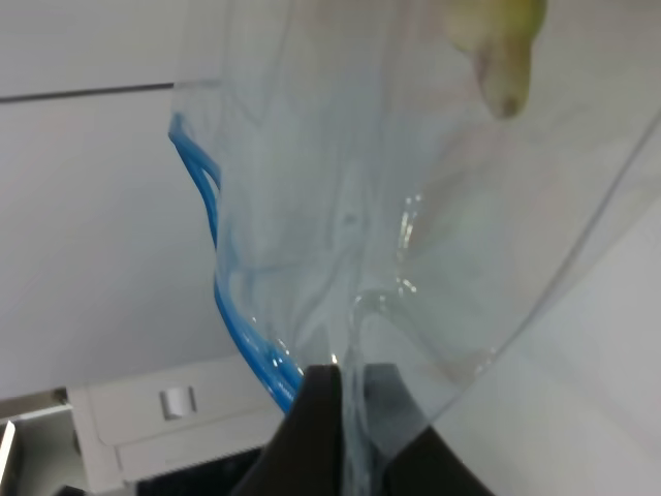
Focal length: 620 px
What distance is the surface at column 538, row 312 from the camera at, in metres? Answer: 0.265 metres
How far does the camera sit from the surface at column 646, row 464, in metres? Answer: 0.221 metres
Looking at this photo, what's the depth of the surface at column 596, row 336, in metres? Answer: 0.233 metres
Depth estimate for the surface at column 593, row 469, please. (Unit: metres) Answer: 0.248 metres
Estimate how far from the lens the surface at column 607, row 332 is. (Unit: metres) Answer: 0.227 metres
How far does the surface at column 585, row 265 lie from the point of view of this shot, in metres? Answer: 0.235 metres
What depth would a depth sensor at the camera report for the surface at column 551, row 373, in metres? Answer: 0.263 metres
